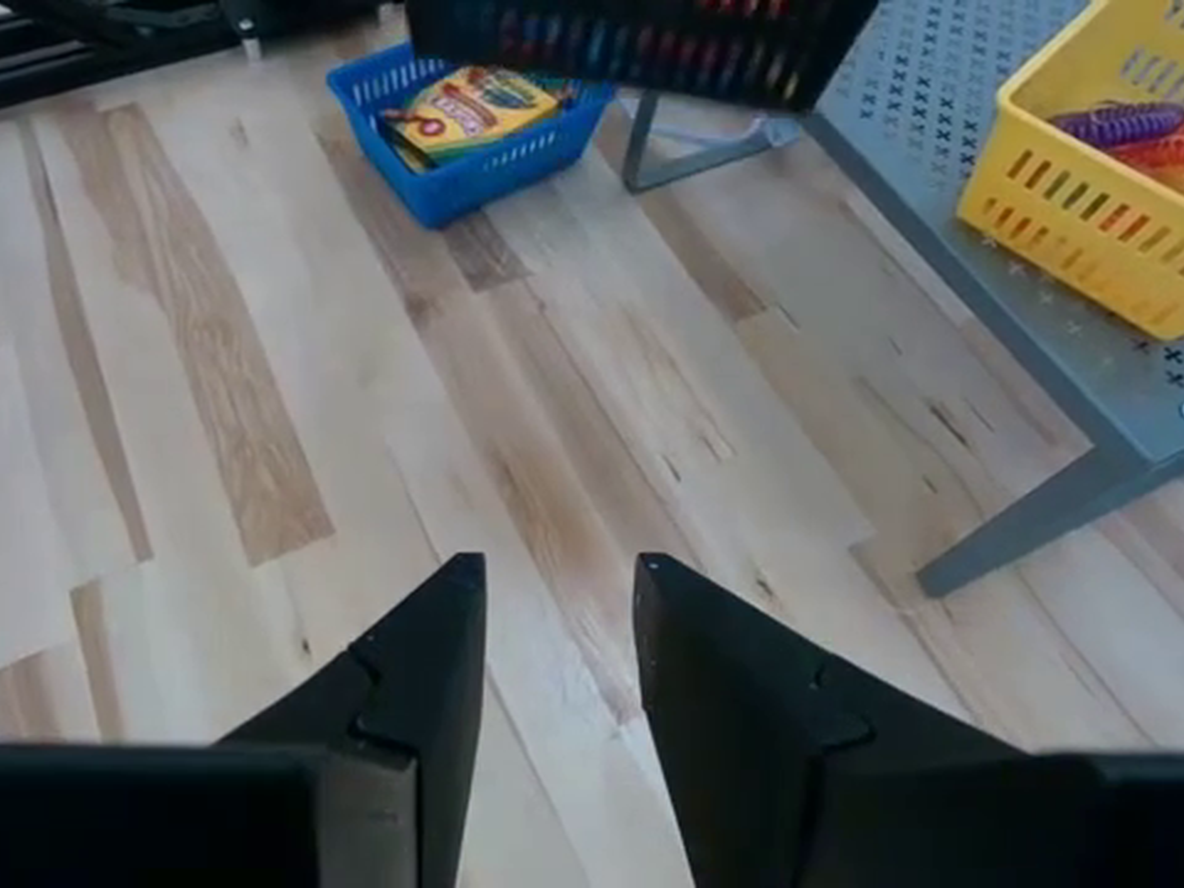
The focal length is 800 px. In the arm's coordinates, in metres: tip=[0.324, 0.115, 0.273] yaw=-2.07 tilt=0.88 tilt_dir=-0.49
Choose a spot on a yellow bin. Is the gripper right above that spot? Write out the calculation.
Yellow bin: at (1160, 257)
Where the gripper would land: (511, 809)
Error right in the image ≈ 0.218 m
Error up in the image ≈ 0.155 m
Image right, in the arm's axes = (cos(yaw), sin(yaw)) = (cos(-2.07), sin(-2.07)) = (-0.479, -0.878)
Image up, in the arm's axes = (-sin(yaw), cos(yaw)) = (0.878, -0.479)
Move = error right × image right + error up × image up = 0.218 × (-0.479, -0.878) + 0.155 × (0.878, -0.479) = (0.032, -0.266) m
New position = tip + move = (0.324, 0.115) + (0.032, -0.266) = (0.356, -0.151) m
Length of the move = √(0.032² + (-0.266)²) = 0.268 m
Lined up (within 0.02 m)? 0.268 ≥ 0.02, so no
